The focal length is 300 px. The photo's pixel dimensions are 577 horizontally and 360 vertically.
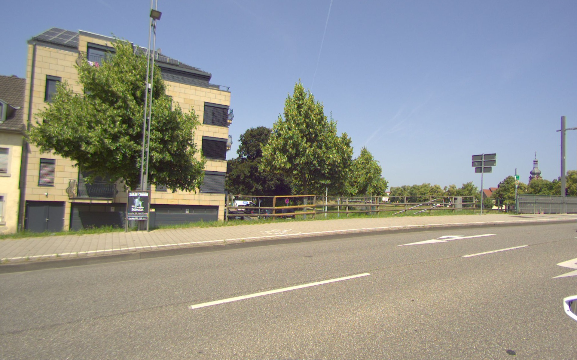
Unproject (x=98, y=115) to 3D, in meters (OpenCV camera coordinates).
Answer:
(-6.83, -2.28, 10.53)

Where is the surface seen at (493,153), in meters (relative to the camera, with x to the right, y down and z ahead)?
(12.21, -1.67, 17.81)

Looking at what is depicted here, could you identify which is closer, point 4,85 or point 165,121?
point 165,121

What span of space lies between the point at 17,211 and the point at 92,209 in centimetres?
395

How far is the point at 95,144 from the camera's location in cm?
1018

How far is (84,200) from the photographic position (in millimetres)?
19073

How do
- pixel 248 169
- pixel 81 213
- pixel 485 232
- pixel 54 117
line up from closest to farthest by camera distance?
pixel 485 232, pixel 54 117, pixel 81 213, pixel 248 169

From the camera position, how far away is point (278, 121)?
15.9 meters

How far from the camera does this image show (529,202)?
20.3 m

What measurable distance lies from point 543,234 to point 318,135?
940 centimetres

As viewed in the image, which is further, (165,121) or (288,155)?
(288,155)

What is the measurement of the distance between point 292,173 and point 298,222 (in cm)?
461

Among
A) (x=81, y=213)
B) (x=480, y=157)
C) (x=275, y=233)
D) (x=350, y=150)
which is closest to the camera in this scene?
(x=275, y=233)

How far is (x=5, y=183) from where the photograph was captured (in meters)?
18.4

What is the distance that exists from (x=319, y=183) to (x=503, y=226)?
8.03m

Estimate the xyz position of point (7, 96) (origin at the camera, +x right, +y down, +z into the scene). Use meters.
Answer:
(-20.08, -5.84, 21.00)

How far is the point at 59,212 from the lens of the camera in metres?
19.9

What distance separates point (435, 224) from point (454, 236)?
3.00 meters

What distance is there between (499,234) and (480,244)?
2.53 m

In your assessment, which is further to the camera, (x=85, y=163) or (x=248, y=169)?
(x=248, y=169)

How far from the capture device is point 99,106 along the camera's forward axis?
10.7 metres

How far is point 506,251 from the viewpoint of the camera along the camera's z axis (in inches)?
266

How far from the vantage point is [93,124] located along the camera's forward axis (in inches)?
417
